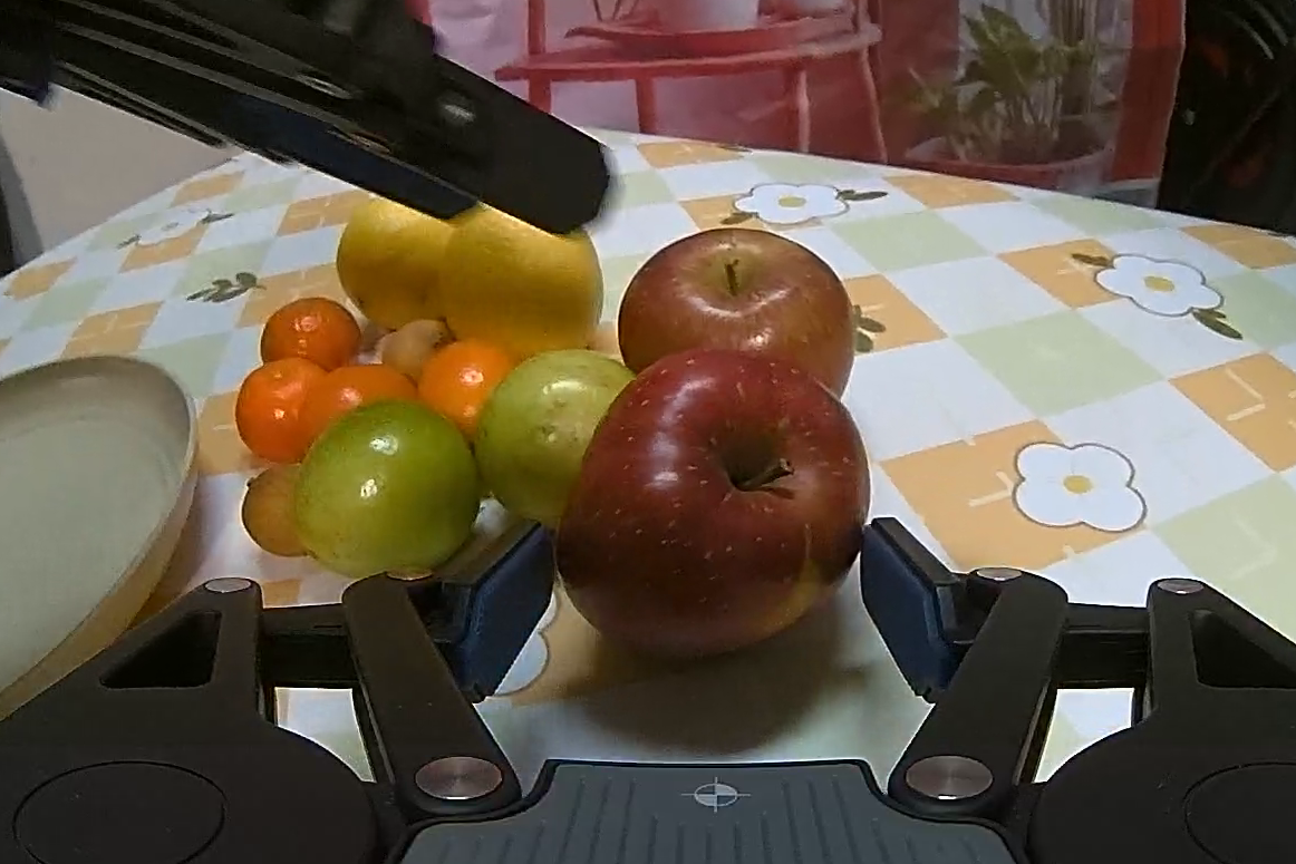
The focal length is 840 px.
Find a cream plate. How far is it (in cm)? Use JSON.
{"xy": [21, 523], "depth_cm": 21.3}
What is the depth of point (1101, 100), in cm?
104.4
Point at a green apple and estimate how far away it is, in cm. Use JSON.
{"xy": [387, 483], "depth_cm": 18.3}
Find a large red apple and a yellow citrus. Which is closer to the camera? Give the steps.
Large red apple: at (716, 513), depth ≈ 12.6 cm
Yellow citrus: at (518, 287), depth ≈ 25.2 cm
Depths: 12.6 < 25.2
Closer: large red apple
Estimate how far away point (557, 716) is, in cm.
16.6
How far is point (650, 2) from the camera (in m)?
0.87
